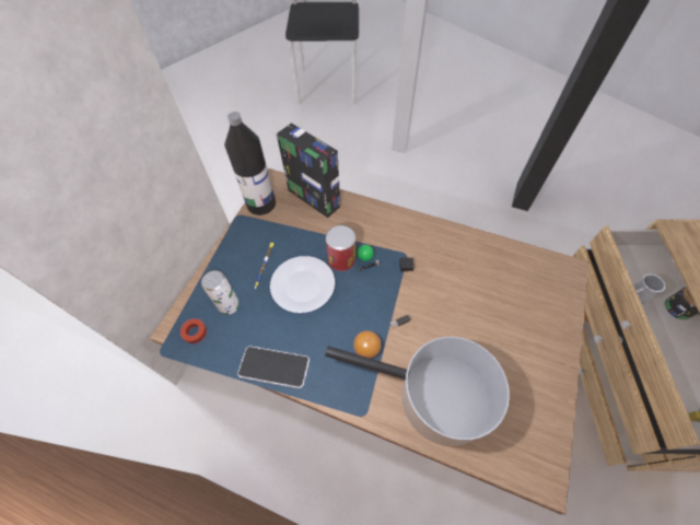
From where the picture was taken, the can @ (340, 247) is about 954mm away.
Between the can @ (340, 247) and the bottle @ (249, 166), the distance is 311mm.
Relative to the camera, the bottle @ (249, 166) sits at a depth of 992mm.
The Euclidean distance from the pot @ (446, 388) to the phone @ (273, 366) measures 394mm.
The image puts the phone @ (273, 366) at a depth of 904mm.
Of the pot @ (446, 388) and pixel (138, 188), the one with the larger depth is pixel (138, 188).
